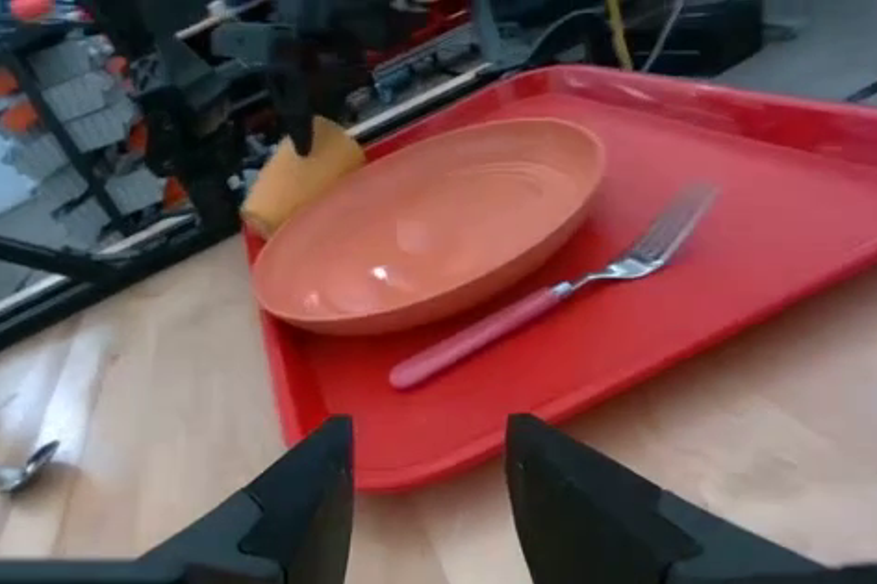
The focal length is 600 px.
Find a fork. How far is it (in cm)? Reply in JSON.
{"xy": [673, 223], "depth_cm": 32.3}
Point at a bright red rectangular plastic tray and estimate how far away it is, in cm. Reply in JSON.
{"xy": [835, 175], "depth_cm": 31.6}
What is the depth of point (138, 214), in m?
2.623
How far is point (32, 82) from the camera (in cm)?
217.7
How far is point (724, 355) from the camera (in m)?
0.253
